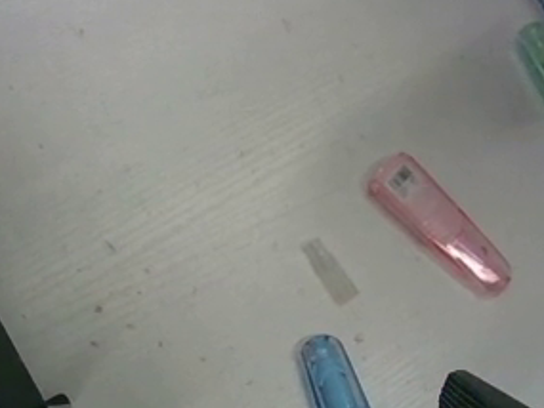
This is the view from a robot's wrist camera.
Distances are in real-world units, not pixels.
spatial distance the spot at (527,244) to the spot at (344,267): 9.9 cm.
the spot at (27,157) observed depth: 34.6 cm.
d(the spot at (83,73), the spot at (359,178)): 14.3 cm.
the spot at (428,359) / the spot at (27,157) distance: 21.3 cm.
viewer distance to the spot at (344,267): 36.1 cm.
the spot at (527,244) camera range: 38.4 cm.
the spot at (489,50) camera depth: 40.9 cm.
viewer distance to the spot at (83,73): 36.2 cm.
